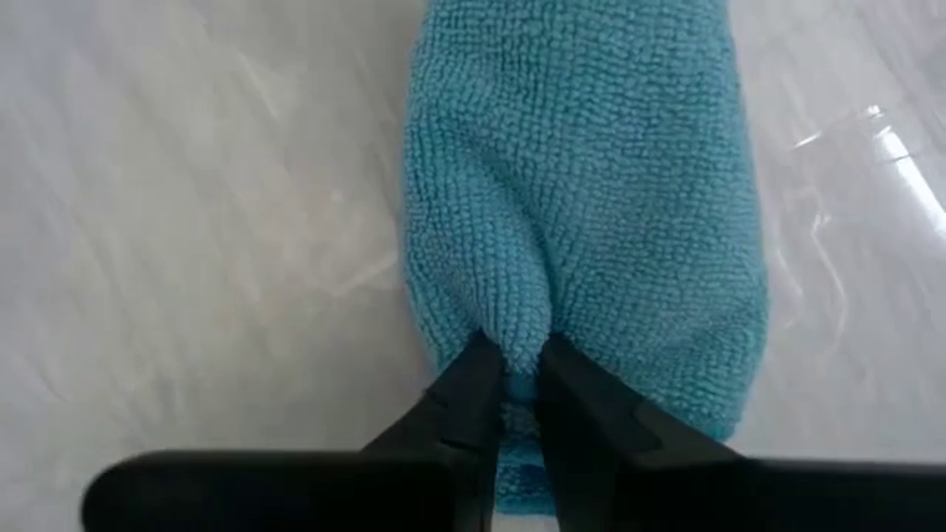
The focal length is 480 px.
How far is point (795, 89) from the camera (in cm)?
17.6
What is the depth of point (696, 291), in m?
0.116
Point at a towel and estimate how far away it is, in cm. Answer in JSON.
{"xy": [583, 235], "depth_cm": 11.9}
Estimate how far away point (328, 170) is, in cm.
14.2
